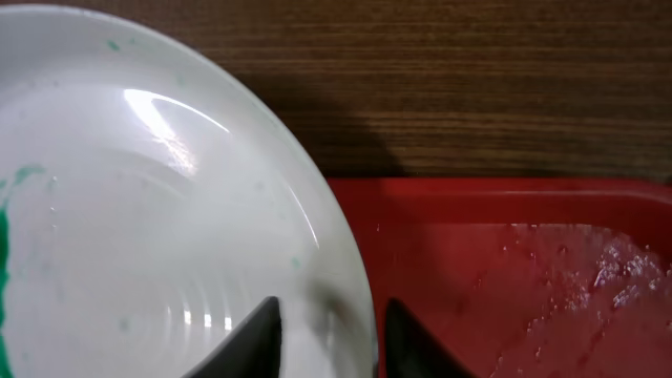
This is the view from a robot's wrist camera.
Q: Depth estimate for point (121, 229), please. A rough figure will do. Spell it out.
A: twelve centimetres
Q: From where this photo was taken, how far away is point (279, 87)? A rough figure will do. Spell it out.
A: twelve centimetres
Q: How far back from the lens is point (147, 164)? A rough figure will do. Spell it out.
A: eleven centimetres
Q: Camera-to-point (114, 140) range? A rough figure will do. Spell it out.
A: eleven centimetres
